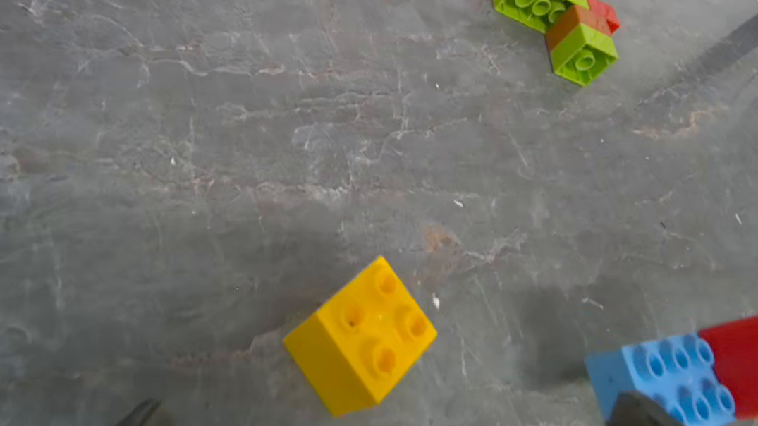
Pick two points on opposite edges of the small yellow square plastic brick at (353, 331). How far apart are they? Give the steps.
True span: about 3.2 cm
Opposite edges: (328, 301), (398, 384)
Span in pixels = sqrt((398 - 328)^2 + (384 - 301)^2) = 109 px
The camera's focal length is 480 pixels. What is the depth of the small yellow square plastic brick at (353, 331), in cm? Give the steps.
Distance = focal length * true span / span in pixels = 480 * 3.2 / 109 = 14.1 cm
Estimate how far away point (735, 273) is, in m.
0.34
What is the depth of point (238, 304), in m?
0.17
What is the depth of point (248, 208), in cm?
19.3
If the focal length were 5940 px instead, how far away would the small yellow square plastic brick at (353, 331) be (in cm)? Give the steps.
Distance = focal length * true span / span in pixels = 5940 * 3.2 / 109 = 174.4 cm
